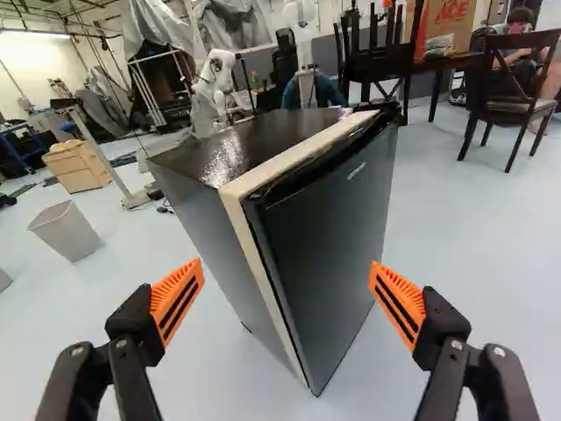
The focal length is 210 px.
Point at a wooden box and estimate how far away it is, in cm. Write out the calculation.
Position in the image: (74, 162)
Edge pixels: (61, 145), (91, 188)
Span in the image = √((91 - 61)² + (188 - 145)²) = 52 px
Actual span ≈ 64.7 cm
Distance from the camera = focal length · actual span / span in the image = 210 · 64.7 / 52 = 261.3 cm
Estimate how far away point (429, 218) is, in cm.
130.5
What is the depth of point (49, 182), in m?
3.762
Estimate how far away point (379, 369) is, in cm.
72.3
